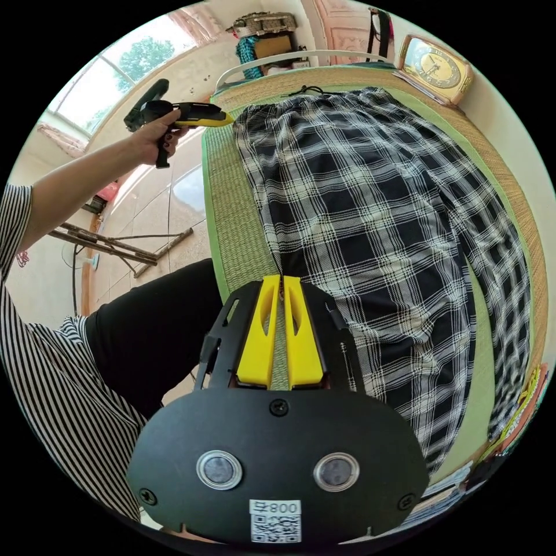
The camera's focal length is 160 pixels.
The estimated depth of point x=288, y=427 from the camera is 1.5 inches.
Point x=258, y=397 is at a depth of 1.8 inches.
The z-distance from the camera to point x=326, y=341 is 2.8 inches.
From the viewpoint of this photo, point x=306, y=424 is 1.5 inches away.
